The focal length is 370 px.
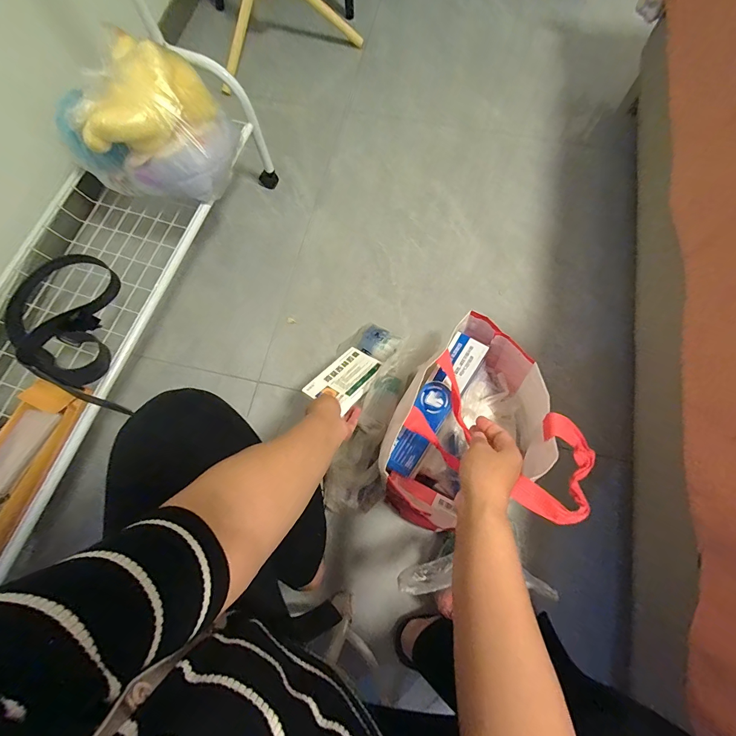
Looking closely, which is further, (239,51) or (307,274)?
(239,51)

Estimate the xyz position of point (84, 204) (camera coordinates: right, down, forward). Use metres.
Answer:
(-0.604, -0.348, 0.782)

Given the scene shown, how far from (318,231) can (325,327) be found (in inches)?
10.78

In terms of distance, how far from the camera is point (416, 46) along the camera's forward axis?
50.54 inches

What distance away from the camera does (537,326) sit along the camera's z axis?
84.1cm

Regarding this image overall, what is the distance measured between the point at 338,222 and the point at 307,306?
24.7 centimetres

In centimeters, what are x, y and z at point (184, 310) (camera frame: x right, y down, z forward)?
(-43.8, -13.6, 87.4)

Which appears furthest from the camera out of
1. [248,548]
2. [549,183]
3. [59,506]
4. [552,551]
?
[549,183]

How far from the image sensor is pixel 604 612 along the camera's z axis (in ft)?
2.080

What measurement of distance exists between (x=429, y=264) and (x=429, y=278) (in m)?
0.039

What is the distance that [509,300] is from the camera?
2.799 feet

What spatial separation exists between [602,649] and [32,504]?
947mm

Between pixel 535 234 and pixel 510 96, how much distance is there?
0.675m

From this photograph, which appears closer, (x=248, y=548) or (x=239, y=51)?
(x=248, y=548)

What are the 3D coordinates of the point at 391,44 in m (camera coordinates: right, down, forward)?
(0.081, -1.133, 1.285)

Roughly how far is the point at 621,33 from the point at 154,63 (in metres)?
1.269

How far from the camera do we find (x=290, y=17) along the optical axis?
3.364 feet

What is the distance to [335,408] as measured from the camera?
527mm

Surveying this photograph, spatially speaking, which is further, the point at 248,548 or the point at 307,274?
the point at 307,274

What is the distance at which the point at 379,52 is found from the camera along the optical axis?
1.288m

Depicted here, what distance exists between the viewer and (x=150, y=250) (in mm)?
754

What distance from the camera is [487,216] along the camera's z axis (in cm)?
93.1

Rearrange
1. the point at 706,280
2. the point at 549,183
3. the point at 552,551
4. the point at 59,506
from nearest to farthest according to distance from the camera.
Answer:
the point at 706,280 → the point at 59,506 → the point at 552,551 → the point at 549,183
